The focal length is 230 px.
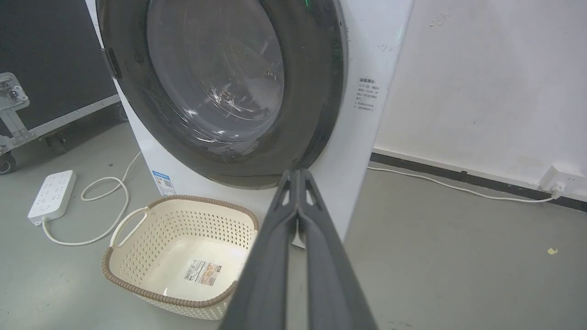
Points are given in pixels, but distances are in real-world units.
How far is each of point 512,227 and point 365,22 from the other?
877mm

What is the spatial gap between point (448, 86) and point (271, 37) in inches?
26.43

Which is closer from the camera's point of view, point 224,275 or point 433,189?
point 224,275

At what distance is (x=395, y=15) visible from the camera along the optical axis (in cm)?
26.7

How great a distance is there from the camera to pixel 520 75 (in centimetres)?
64.7

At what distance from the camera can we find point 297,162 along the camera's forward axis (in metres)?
0.395

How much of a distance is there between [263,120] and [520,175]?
0.979 metres

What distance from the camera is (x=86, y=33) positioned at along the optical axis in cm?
91.3

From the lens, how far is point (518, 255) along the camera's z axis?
2.102ft

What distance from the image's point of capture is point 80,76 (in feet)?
3.090

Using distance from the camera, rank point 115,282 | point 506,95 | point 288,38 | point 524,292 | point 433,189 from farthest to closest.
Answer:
1. point 433,189
2. point 506,95
3. point 524,292
4. point 115,282
5. point 288,38

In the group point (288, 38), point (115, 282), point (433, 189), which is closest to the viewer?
point (288, 38)

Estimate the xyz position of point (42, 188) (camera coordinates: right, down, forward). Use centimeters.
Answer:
(-91.9, 9.2, 77.7)

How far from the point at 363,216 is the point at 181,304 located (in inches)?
22.80

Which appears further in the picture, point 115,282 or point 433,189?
point 433,189

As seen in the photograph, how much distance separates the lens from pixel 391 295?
555 mm

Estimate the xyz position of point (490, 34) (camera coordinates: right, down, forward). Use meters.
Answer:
(0.583, -0.380, 0.624)

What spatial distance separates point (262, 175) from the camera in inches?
17.83

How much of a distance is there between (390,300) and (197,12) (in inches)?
29.80

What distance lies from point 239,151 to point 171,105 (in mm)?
196

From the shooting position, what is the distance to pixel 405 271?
607 mm

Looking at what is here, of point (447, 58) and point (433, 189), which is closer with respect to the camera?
point (447, 58)

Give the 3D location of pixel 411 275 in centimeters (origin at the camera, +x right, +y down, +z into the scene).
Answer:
(32.4, 30.4, 59.7)
